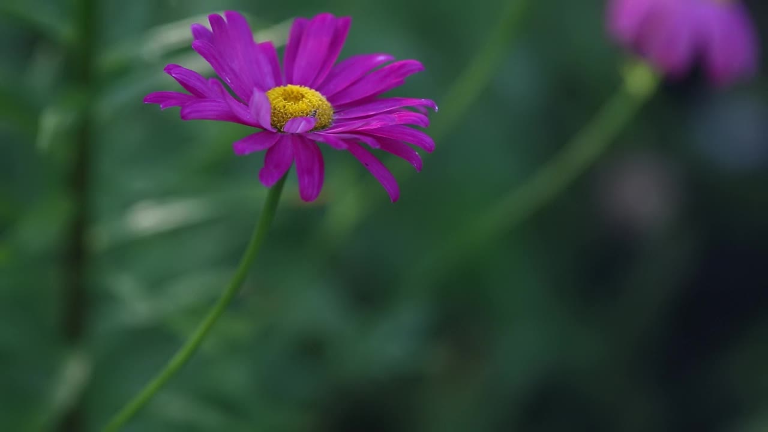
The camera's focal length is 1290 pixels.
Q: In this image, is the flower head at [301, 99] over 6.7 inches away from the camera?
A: yep
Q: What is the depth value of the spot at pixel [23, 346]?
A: It's about 41 centimetres away.
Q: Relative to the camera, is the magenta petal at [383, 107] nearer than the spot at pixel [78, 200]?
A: yep
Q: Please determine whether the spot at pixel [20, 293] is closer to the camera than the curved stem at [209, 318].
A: nope
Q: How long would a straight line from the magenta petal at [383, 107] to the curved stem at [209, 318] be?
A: 7 centimetres
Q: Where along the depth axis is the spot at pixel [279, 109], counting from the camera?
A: Approximately 29 centimetres.
